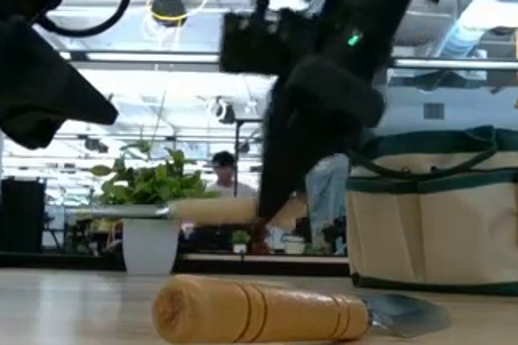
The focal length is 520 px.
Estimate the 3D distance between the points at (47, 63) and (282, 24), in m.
0.152
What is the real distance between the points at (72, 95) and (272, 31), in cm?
13.5
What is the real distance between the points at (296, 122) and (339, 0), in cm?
9.4
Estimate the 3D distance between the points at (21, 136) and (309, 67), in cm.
24.6
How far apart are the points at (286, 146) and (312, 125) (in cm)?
2.9
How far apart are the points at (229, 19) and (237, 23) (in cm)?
1.1
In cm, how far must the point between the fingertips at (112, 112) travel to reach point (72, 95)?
2.6
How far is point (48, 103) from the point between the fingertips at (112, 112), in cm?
3.9
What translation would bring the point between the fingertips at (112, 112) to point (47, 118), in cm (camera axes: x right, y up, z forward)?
-4.4, -0.4, 0.0
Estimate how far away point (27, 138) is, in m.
0.401
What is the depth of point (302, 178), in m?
0.357
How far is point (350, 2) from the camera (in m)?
0.352
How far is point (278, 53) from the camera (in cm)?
34.9
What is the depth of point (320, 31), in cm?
35.6
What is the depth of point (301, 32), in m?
0.353
